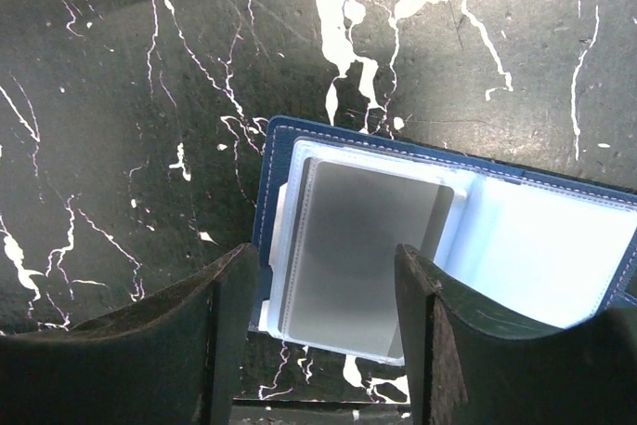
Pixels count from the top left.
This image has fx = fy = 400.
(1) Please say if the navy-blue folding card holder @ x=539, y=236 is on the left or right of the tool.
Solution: right
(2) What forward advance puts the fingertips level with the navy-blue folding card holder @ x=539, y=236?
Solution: around 0.8 cm
